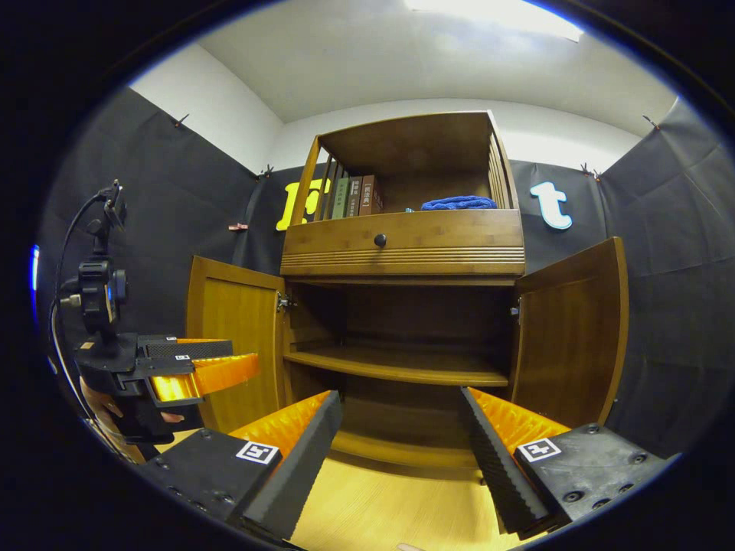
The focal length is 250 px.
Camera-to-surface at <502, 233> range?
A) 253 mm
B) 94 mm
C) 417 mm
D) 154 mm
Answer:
C
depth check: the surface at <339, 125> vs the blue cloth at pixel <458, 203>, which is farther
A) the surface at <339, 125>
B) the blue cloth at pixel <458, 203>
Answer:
A
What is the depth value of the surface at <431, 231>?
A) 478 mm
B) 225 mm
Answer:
A
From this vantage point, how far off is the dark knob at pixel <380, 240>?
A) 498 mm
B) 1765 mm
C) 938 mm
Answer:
A
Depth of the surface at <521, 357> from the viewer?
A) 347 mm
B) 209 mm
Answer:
A
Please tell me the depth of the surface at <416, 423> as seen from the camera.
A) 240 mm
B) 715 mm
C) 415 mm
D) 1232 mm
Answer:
B
